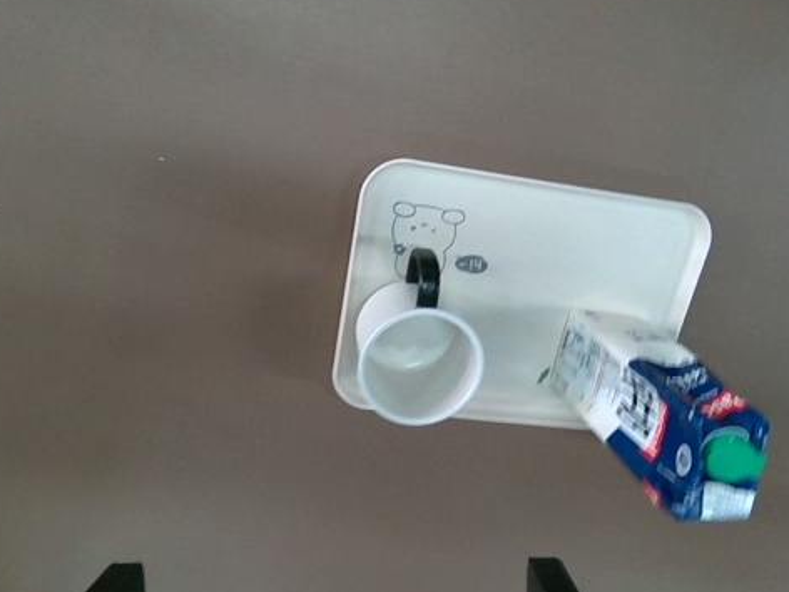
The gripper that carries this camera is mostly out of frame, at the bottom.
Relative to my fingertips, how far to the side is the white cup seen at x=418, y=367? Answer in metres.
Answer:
0.043 m to the right
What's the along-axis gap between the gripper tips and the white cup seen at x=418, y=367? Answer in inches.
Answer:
16.4 in
